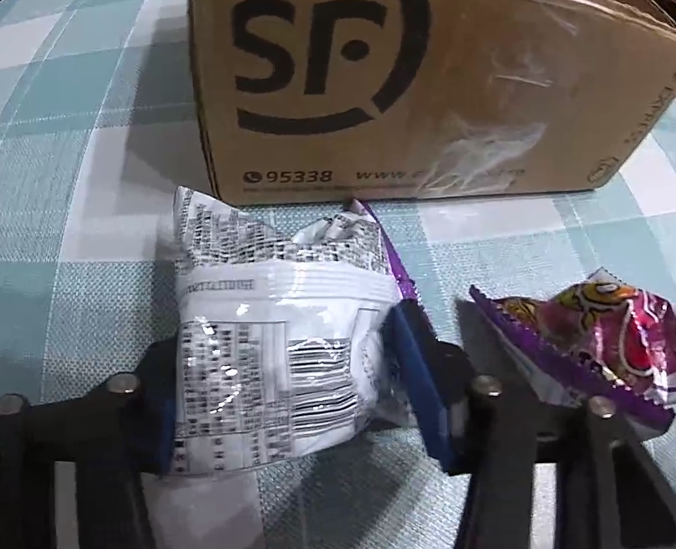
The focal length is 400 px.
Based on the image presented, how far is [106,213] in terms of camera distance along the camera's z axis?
0.482ft

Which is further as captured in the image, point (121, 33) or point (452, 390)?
point (121, 33)

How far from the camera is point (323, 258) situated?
10.8 centimetres

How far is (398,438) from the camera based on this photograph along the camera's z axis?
0.13 m

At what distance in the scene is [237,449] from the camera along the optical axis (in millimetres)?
86

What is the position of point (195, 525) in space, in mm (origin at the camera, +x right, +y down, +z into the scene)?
(-42, 82, 104)

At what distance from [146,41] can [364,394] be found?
0.785ft

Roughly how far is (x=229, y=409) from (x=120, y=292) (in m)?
0.08

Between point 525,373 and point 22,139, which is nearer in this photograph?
point 525,373

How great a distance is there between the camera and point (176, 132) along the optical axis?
0.17 metres

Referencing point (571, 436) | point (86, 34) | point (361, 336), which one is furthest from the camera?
point (86, 34)

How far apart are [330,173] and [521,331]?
87 millimetres

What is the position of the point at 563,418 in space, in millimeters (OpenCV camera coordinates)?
(50, 34, 76)

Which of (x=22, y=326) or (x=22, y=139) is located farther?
(x=22, y=139)

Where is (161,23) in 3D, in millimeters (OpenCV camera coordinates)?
(-118, -165, 213)

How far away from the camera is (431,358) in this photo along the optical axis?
0.10m

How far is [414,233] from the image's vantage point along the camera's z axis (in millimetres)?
164

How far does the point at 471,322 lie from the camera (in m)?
0.15

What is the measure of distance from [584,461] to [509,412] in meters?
0.02

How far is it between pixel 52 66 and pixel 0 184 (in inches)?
3.94

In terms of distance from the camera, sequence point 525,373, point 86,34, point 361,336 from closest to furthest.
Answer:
point 361,336
point 525,373
point 86,34

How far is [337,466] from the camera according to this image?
0.12m

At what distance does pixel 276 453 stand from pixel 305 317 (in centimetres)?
3.5
